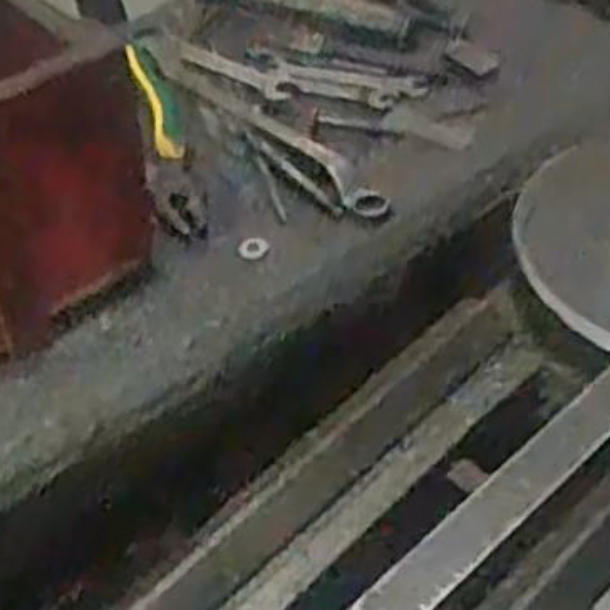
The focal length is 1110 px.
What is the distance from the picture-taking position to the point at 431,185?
768mm

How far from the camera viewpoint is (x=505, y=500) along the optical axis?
0.505m

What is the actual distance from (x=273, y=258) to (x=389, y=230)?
0.075 meters

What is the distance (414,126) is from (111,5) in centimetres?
34.2

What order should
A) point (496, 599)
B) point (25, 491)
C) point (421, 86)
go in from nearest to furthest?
1. point (496, 599)
2. point (25, 491)
3. point (421, 86)

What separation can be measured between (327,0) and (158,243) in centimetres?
30.4

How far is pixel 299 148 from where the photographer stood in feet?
2.414

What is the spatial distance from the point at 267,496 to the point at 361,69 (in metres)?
0.384

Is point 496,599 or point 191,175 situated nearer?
point 496,599

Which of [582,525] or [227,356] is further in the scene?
[227,356]

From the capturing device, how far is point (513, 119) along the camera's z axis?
784 mm

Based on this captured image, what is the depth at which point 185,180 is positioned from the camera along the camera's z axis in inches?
28.32

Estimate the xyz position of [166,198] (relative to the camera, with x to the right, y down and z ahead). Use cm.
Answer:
(-8.8, -6.8, 70.2)

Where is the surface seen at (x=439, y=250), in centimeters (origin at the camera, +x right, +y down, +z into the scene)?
(8.2, -3.3, 67.8)

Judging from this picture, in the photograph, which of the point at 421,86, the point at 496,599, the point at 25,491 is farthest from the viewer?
the point at 421,86

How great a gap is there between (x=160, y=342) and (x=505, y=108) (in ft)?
1.043

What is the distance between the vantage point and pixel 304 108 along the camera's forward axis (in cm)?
78.0

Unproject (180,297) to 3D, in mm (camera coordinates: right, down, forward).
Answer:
(-75, -5, 658)

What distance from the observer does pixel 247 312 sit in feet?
2.136

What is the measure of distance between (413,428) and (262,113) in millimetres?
296

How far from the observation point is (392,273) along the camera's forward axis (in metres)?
0.679

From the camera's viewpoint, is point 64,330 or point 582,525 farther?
point 64,330

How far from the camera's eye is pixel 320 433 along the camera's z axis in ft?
1.828
